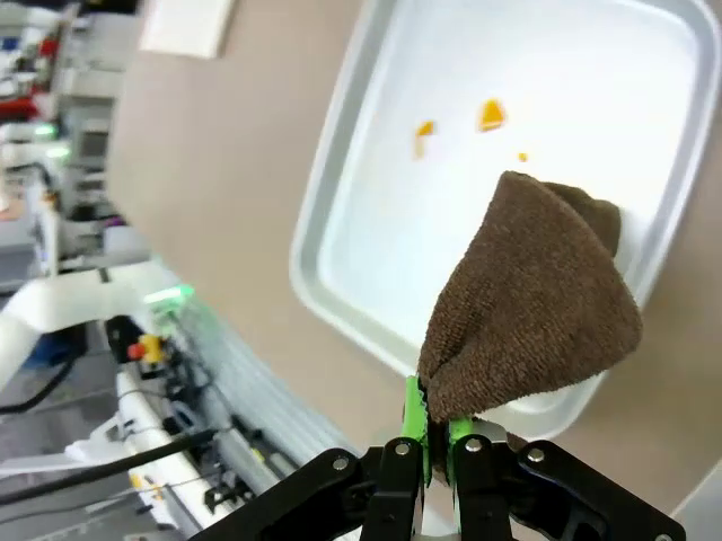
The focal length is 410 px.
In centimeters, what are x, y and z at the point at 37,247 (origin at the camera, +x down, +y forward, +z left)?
(-23.6, 213.9, 208.7)

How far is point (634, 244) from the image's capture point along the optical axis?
0.759ft

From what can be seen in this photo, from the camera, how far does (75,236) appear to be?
6.436 ft

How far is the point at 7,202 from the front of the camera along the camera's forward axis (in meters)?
2.10

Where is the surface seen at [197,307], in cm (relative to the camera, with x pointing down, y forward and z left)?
(5.2, 85.0, 33.9)

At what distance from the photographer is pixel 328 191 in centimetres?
38.6

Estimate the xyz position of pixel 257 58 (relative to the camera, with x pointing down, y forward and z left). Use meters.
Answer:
(-0.279, 0.448, 0.119)

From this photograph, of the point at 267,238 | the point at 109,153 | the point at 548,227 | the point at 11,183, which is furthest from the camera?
the point at 11,183

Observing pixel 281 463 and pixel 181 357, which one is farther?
pixel 181 357

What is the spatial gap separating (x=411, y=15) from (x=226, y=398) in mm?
792

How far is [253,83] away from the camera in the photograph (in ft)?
1.50

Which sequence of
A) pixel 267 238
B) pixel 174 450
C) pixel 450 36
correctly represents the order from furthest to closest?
pixel 174 450, pixel 267 238, pixel 450 36

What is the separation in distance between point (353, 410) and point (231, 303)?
22.8 cm

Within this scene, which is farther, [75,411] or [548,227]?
[75,411]

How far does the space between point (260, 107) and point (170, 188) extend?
0.841ft

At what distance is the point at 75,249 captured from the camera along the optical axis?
2.00 metres

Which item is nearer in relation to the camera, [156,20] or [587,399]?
[587,399]

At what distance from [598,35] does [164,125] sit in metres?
0.65

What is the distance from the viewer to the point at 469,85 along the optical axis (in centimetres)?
29.2

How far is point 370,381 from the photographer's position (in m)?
0.40

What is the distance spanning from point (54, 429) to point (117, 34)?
3224 mm

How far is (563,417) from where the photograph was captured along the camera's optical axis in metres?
0.28

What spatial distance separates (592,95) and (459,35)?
12.2 cm
